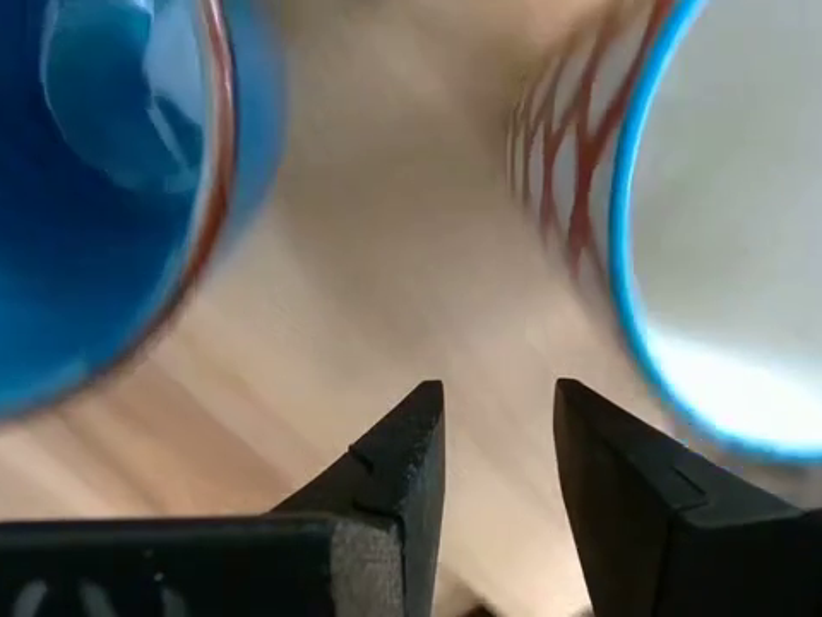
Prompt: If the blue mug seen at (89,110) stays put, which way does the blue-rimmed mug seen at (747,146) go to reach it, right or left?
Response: left

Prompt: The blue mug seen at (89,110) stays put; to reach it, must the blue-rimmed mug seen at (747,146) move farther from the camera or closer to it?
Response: farther

